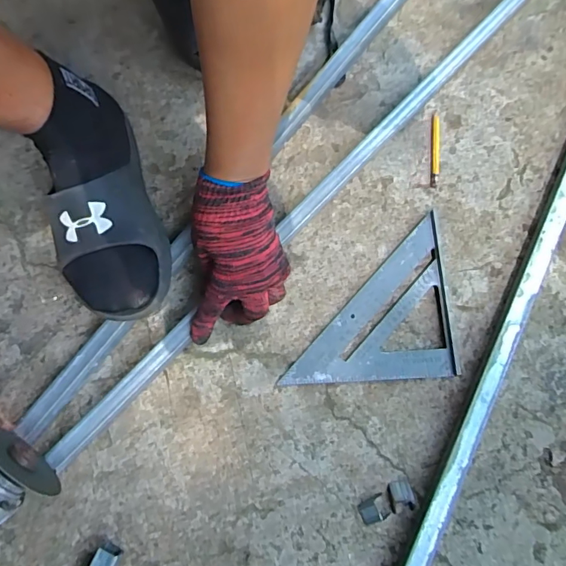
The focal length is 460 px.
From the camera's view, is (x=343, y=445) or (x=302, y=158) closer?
(x=343, y=445)

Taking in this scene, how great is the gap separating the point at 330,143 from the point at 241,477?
15.05 inches

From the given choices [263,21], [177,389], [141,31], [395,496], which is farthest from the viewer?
[141,31]

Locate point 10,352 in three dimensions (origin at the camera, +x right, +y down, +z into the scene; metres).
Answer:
(-0.291, 0.075, 0.492)

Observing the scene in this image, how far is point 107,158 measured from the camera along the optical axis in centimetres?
45.9

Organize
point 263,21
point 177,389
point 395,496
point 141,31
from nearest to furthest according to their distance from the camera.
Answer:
1. point 263,21
2. point 395,496
3. point 177,389
4. point 141,31

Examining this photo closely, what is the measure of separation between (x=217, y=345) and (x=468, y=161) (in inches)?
13.98

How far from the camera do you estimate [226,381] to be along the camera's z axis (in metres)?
0.471

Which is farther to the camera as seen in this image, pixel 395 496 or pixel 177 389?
pixel 177 389

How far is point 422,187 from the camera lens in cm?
52.2

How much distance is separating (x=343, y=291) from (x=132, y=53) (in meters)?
0.413

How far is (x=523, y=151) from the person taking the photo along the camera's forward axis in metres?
0.530

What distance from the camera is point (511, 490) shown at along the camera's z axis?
0.425 metres

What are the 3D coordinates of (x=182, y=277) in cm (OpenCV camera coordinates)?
(-11.0, -0.6, 50.5)

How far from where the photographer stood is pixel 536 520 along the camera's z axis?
1.366 feet

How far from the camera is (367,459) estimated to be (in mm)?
441

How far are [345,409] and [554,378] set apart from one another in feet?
0.696

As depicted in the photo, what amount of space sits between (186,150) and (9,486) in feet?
1.262

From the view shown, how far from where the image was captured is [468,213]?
0.511 m

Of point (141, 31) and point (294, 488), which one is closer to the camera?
point (294, 488)

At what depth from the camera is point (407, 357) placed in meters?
0.458

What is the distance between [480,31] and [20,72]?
493 millimetres

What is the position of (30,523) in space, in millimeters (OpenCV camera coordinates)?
(-242, 230, 438)
